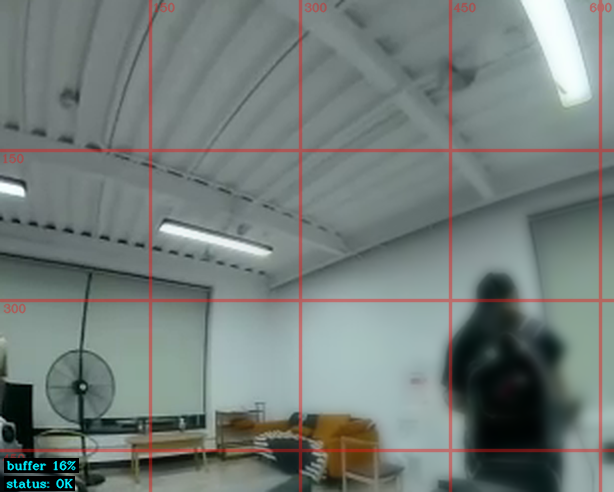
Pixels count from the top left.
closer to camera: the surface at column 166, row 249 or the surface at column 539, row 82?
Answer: the surface at column 539, row 82
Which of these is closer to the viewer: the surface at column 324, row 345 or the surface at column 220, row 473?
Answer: the surface at column 220, row 473
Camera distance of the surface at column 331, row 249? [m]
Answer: about 3.72 meters
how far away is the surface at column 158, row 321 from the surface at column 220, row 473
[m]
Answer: about 2.25 meters
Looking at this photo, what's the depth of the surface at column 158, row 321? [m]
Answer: about 4.20 meters
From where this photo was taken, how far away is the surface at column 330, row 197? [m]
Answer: about 3.13 meters
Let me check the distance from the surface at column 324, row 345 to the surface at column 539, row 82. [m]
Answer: about 3.61 meters
